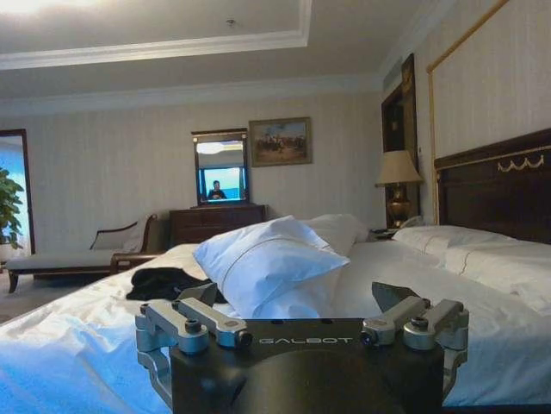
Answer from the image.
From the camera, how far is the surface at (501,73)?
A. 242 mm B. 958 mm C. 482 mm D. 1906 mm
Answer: D. 1906 mm
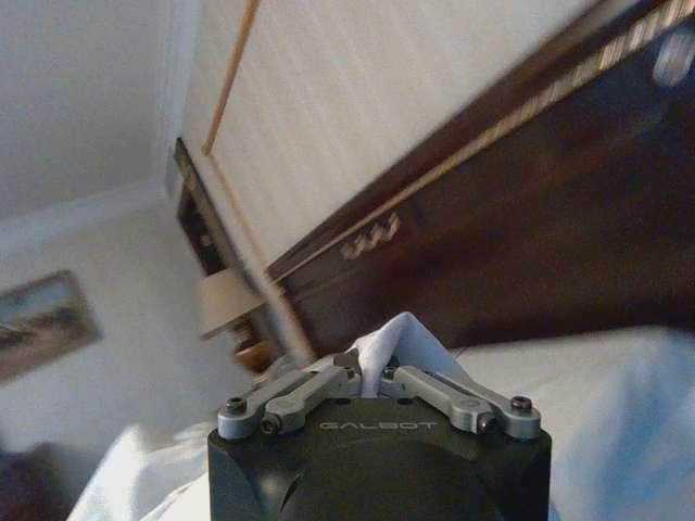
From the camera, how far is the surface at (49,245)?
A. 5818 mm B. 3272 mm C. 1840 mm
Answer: B. 3272 mm
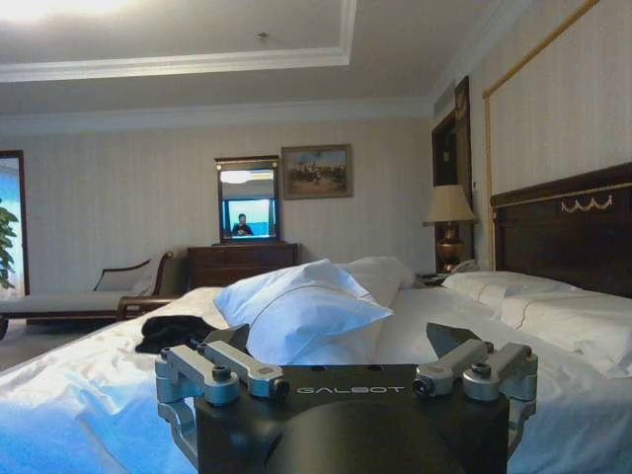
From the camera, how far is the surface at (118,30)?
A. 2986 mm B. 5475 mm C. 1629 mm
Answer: A. 2986 mm
